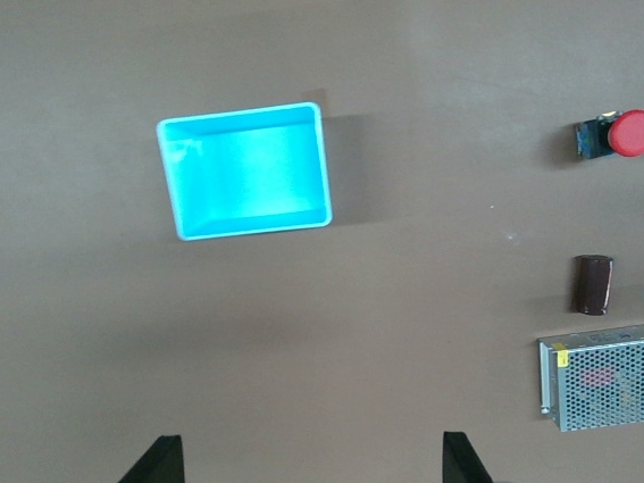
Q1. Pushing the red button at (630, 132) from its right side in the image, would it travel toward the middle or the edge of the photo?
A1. The middle

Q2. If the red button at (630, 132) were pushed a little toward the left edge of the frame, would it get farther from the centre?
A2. No

